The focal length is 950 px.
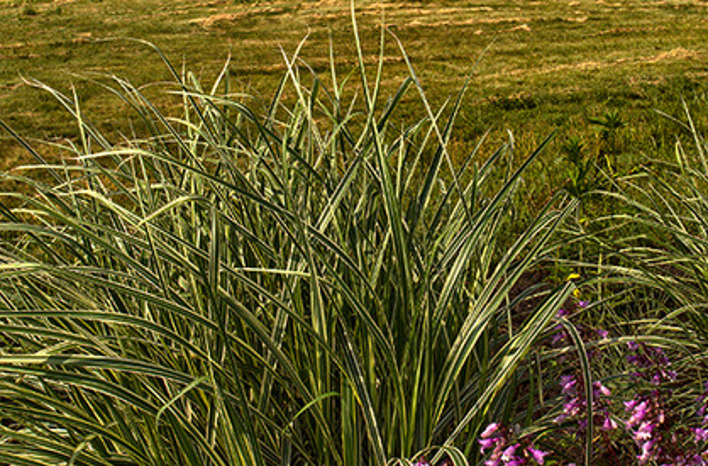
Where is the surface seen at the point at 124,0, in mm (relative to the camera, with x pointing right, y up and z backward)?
(-5090, 5212, -21634)

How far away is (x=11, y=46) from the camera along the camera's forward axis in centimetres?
1384

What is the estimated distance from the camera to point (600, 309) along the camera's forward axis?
2146 mm

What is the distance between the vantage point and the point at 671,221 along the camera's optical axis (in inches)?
100

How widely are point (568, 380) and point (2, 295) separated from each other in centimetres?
99

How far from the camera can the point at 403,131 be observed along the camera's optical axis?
6.31 feet

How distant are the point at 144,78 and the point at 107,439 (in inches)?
357

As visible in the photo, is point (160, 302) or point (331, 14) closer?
point (160, 302)

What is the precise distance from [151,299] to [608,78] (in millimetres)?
8041

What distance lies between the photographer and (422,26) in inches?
569

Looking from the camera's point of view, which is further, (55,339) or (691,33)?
(691,33)

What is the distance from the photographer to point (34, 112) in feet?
28.7

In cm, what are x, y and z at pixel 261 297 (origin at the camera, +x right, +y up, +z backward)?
(-15, -10, -156)

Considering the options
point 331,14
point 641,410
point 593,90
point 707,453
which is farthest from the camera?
point 331,14

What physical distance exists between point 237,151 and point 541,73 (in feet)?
25.8

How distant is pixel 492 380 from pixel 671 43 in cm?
1082

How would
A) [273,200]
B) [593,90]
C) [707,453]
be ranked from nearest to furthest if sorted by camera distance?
[707,453] < [273,200] < [593,90]

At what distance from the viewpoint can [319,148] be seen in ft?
6.65

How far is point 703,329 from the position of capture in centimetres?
222

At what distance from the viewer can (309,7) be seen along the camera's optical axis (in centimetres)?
1807

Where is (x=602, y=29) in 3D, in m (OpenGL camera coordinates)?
(3.57, 2.92, -13.26)

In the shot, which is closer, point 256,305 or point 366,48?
point 256,305

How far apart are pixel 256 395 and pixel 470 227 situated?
0.46 metres
